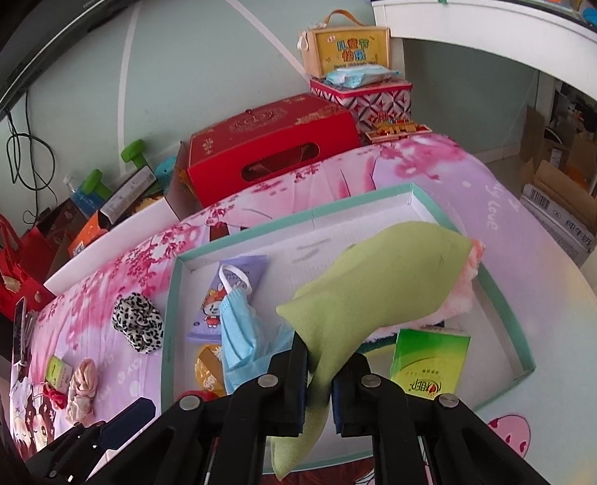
[request] In terms of distance from the camera, by what margin does pixel (330,248) exceed pixel (342,336)?
[a] 4 centimeters
[b] 10 centimeters
[c] 17 centimeters
[d] 6 centimeters
[reply] c
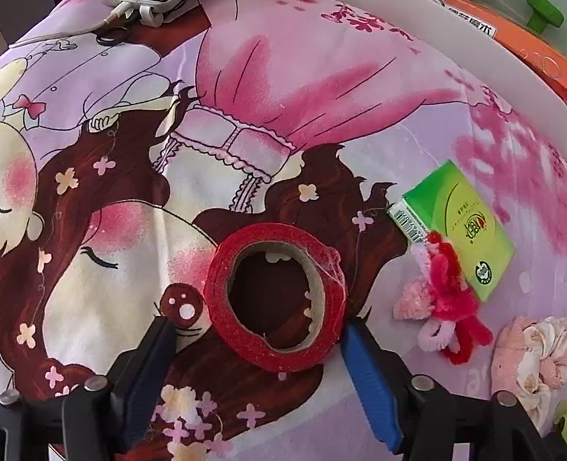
[request] In terms of distance from the camera, by what margin does pixel (119,38) exceed pixel (280,393)?
[a] 5 centimeters
[b] 8 centimeters
[reply] a
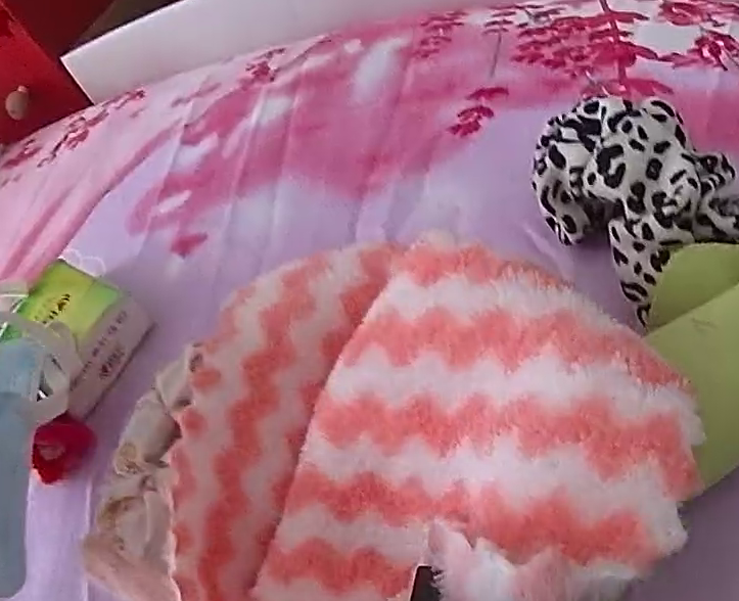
[request] In terms of distance from the camera, by what margin does pixel (182,159) exceed pixel (621,247)?
[a] 14 centimeters
[b] 21 centimeters
[c] 31 centimeters
[reply] a
